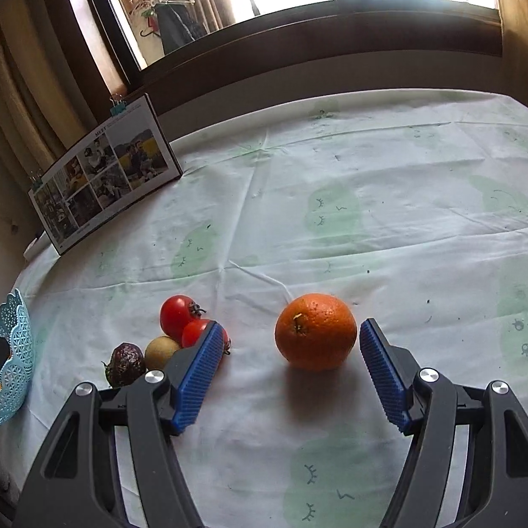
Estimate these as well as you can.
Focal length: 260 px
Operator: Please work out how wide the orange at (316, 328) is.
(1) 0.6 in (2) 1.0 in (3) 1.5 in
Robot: (3)
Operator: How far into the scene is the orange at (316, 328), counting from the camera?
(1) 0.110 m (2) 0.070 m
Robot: (1)
